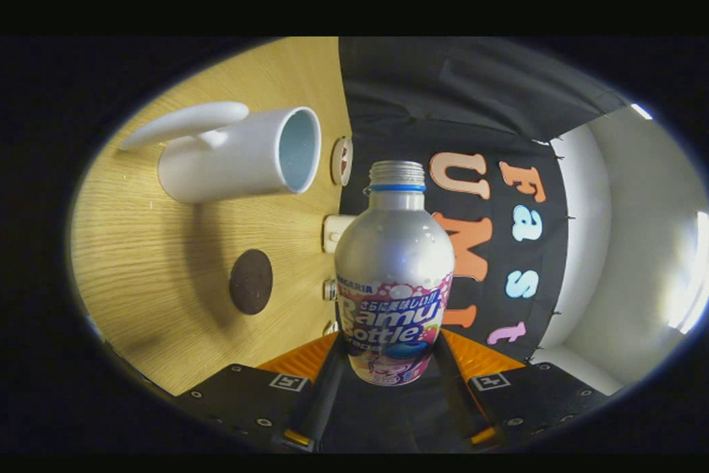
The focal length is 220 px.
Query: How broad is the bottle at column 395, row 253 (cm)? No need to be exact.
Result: 6 cm
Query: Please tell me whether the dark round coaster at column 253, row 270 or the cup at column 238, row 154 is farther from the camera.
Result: the dark round coaster
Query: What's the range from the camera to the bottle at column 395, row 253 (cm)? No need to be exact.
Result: 9 cm
